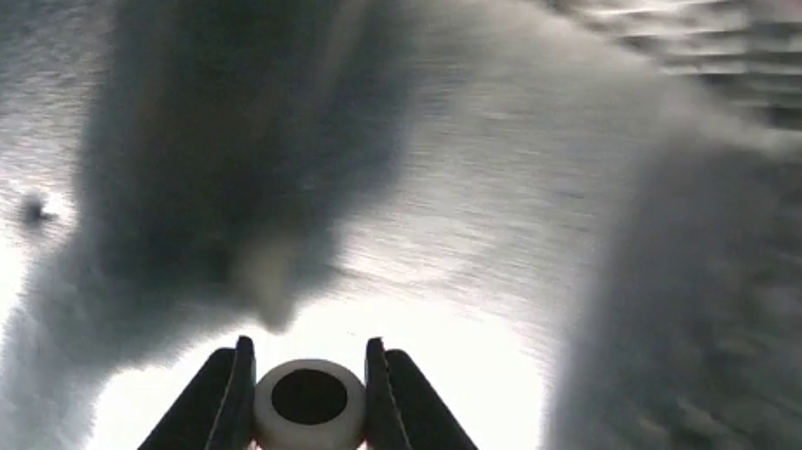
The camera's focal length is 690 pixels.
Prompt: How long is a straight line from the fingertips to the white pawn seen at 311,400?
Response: 0.007 metres

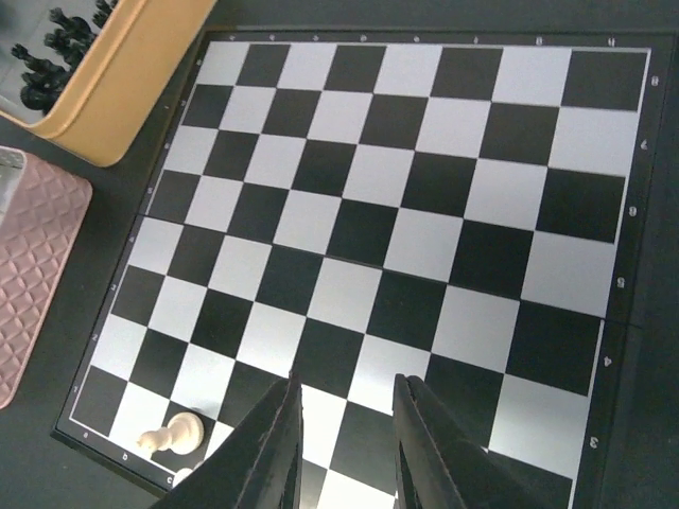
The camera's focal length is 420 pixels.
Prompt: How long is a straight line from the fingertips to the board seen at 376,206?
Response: 0.132 metres

